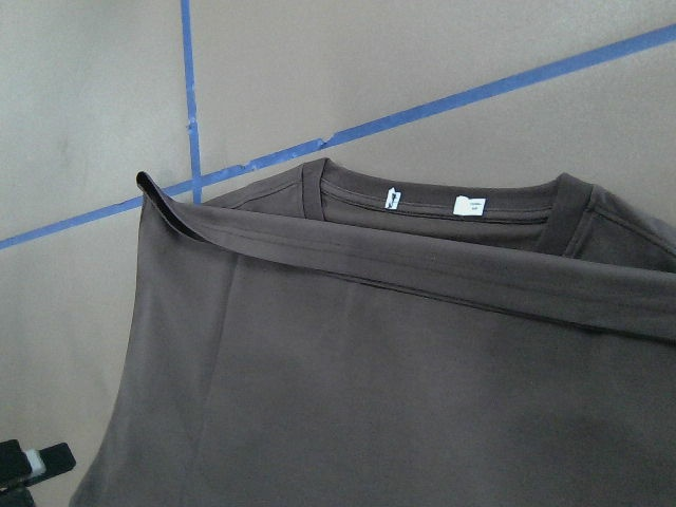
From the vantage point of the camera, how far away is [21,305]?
1.686 feet

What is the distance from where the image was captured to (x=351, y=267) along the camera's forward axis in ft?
1.157

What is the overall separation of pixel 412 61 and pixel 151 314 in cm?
30.2

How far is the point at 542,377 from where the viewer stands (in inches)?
11.47

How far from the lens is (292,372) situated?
36.2 cm

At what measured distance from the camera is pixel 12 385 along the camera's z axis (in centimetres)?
50.1

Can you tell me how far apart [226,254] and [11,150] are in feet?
1.150

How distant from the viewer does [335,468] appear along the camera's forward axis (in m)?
0.337

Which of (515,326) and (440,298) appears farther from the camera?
(440,298)

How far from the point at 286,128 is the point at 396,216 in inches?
4.89

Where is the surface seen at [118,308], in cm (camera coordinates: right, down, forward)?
(-20.4, 5.3, 45.1)

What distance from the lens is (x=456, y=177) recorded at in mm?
333

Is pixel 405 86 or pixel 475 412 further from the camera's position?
pixel 405 86

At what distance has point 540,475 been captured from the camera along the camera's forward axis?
28.4cm

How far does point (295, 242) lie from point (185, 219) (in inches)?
4.52

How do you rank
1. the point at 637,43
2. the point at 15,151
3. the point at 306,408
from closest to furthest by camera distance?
the point at 637,43 → the point at 306,408 → the point at 15,151

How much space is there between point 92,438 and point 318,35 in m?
0.406

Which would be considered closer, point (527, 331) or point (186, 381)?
point (527, 331)

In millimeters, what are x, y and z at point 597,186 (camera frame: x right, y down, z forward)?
(155, -39, 294)

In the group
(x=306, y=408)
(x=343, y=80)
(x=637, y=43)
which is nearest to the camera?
(x=637, y=43)

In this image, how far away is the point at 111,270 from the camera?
0.462 metres

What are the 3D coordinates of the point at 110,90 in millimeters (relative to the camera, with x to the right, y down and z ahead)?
(-237, -167, 504)

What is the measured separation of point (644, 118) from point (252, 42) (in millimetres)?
311
